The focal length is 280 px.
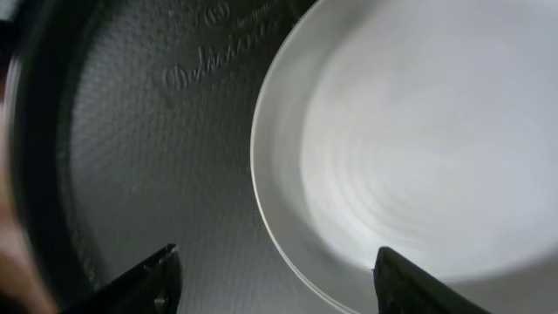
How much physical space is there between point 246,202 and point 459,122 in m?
0.120

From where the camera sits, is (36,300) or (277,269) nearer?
(277,269)

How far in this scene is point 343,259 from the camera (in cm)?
16.2

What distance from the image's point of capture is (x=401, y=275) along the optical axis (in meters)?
0.074

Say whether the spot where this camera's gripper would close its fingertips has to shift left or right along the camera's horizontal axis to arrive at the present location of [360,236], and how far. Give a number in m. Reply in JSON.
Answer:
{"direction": "right", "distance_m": 0.047}

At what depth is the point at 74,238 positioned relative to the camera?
191 mm

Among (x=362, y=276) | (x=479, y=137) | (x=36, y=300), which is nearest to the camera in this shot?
(x=479, y=137)

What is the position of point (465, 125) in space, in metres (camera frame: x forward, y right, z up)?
(0.138, 0.092, 0.015)

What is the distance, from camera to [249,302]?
0.183m

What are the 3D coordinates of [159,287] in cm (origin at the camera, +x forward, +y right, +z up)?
(7.8, -3.3, -3.6)

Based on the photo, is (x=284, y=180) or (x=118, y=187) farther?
(x=118, y=187)

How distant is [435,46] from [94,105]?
189 mm

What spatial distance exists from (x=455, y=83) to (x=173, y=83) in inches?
5.75

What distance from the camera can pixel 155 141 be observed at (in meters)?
0.168

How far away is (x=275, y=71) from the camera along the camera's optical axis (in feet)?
0.449

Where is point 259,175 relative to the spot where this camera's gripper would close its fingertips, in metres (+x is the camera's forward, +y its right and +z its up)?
(0.046, -0.008, 0.025)

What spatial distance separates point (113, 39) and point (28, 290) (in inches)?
7.89

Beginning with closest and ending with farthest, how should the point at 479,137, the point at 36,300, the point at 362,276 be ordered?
the point at 479,137, the point at 362,276, the point at 36,300

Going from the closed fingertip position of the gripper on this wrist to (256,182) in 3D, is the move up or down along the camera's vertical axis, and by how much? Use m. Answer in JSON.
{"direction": "up", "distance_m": 0.022}

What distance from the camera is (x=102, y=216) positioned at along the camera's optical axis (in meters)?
0.185

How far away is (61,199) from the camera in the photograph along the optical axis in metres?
0.185

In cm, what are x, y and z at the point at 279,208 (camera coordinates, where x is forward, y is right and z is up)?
(15.0, 0.2, -2.8)

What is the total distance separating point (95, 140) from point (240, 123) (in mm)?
94

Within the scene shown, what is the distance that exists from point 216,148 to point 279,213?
5.2 cm

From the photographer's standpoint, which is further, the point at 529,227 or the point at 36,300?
the point at 36,300

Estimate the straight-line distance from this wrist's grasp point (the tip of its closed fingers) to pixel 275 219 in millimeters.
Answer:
53

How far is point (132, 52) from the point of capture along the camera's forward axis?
158mm
